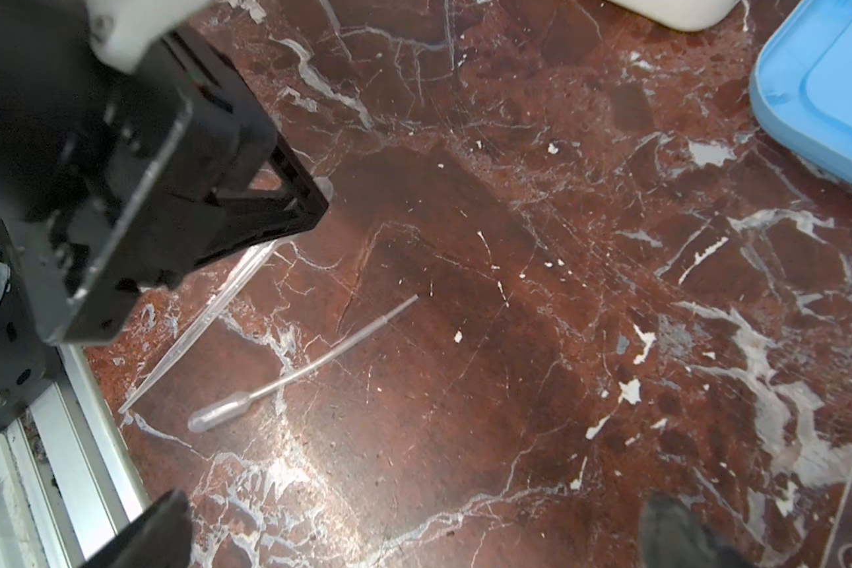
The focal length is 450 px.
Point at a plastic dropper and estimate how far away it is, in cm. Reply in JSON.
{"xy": [235, 403], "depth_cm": 25.1}
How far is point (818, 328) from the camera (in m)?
0.196
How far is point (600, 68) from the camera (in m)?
0.264
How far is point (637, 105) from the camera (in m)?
0.251
